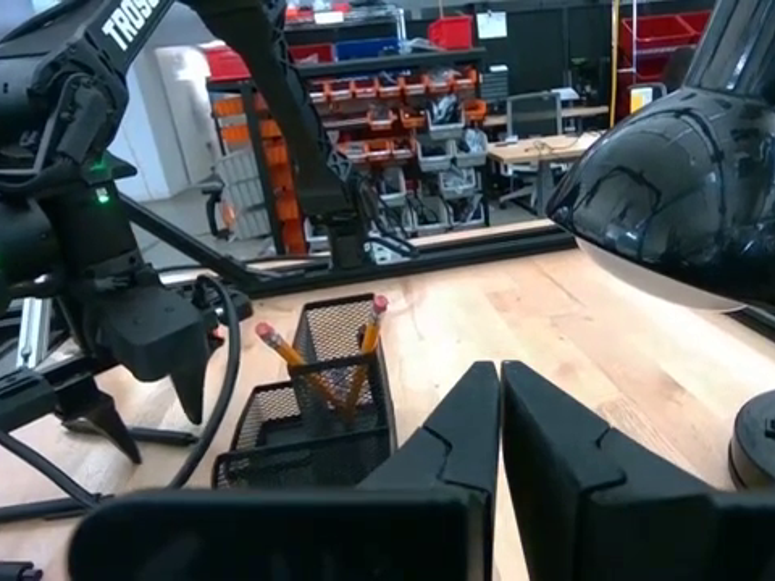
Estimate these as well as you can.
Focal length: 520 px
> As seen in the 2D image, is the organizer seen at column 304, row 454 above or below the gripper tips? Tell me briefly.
The organizer seen at column 304, row 454 appears below the gripper tips in the 2D image.
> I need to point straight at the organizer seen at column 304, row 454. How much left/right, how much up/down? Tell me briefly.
I'd say 8.8cm to the left and 12.8cm down.
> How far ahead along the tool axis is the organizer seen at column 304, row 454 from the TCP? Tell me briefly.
Still 14.0cm.
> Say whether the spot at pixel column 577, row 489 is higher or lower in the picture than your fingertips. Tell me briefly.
The spot at pixel column 577, row 489 is lower in the picture.
